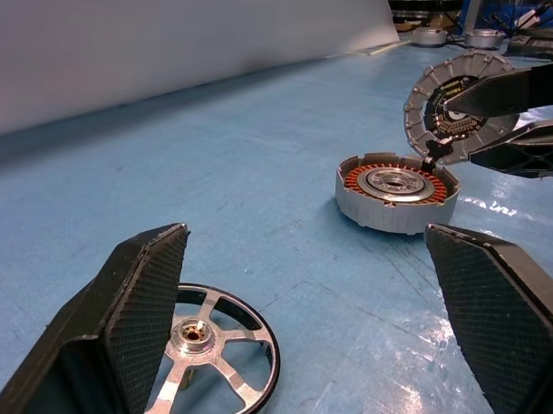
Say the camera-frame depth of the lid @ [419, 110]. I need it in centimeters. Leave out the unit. 30.5
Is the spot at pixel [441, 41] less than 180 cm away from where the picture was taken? yes
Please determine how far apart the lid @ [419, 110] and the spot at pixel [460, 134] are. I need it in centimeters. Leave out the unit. 4.1
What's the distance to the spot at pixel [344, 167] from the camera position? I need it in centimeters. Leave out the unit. 30.4
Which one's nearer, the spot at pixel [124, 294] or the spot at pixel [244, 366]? spot at pixel [124, 294]
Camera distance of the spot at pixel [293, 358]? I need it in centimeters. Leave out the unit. 18.3
